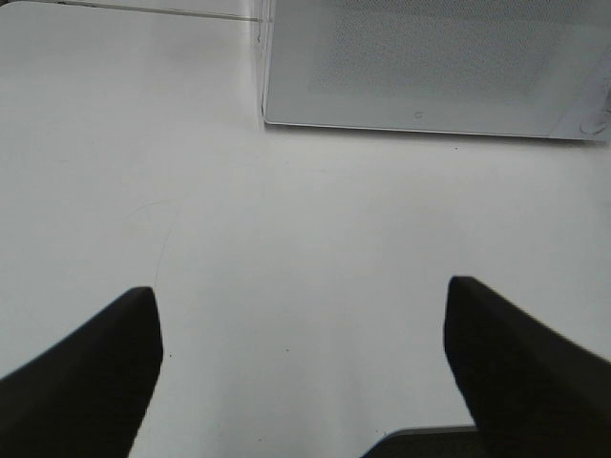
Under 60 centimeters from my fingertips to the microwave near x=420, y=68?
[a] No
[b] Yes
[b] Yes
